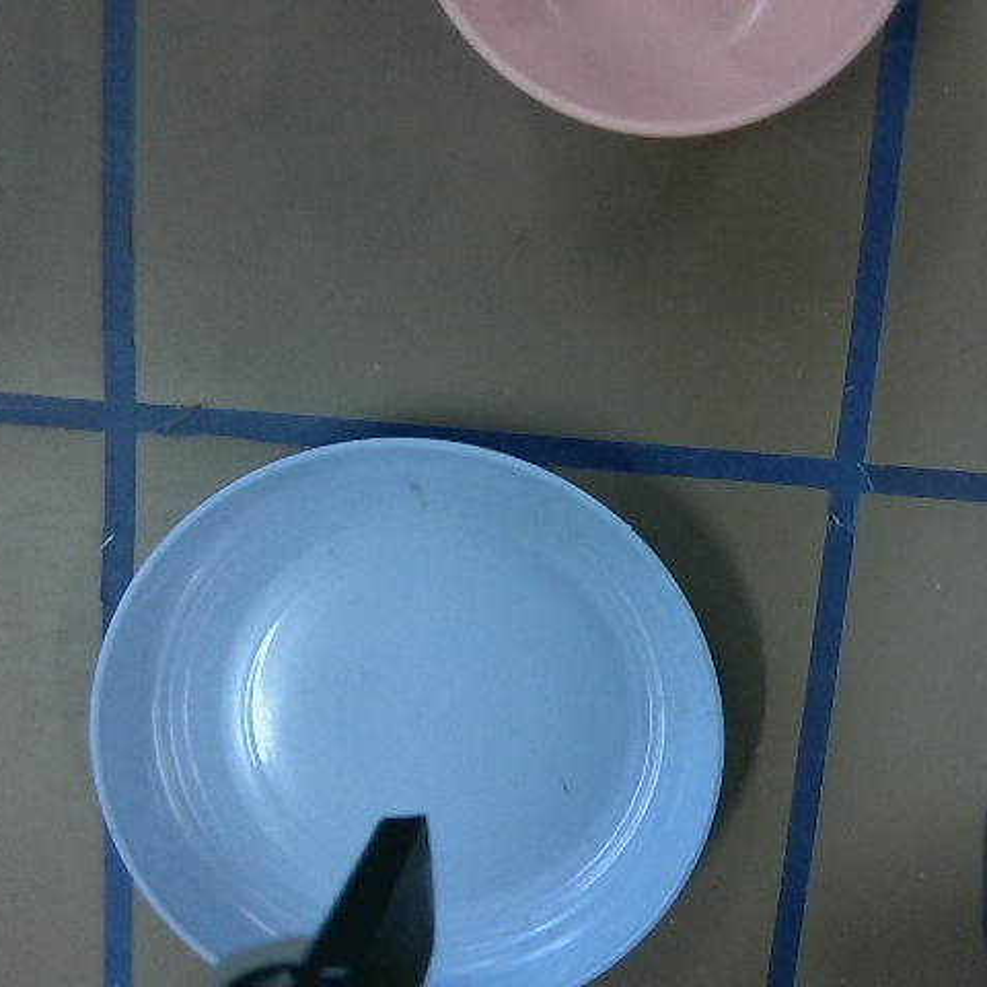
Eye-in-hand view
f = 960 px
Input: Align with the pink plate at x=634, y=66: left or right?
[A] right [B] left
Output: B
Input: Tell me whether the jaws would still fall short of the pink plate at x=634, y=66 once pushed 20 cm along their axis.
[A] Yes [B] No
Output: B
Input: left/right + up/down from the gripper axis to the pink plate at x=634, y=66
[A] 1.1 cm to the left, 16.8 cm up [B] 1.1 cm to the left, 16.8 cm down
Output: A
